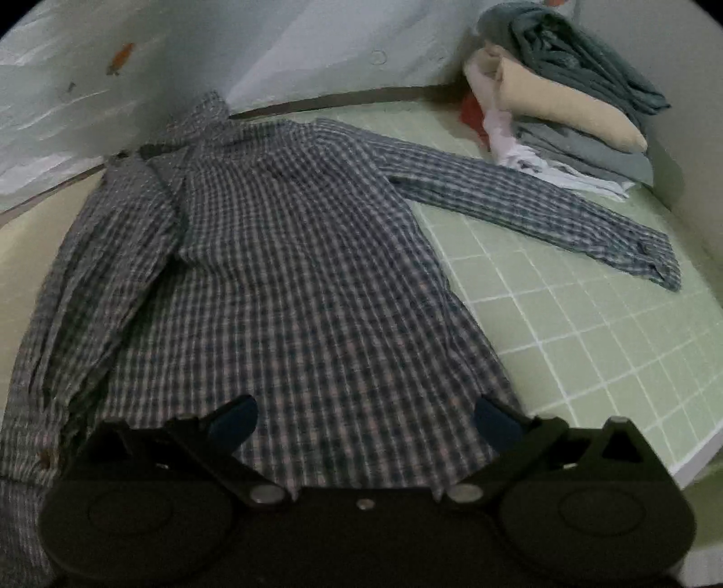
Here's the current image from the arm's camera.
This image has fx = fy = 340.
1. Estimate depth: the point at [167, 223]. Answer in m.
Its depth is about 0.279 m.
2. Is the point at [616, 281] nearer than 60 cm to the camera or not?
Yes.
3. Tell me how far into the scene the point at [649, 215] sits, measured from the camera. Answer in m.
About 0.343 m from the camera.
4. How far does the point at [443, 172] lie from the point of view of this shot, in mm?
The point at [443, 172] sits about 322 mm away.
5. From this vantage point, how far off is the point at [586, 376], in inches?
It's 7.9 in away.
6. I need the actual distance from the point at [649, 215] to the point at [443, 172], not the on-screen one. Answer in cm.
32.6 cm or so.
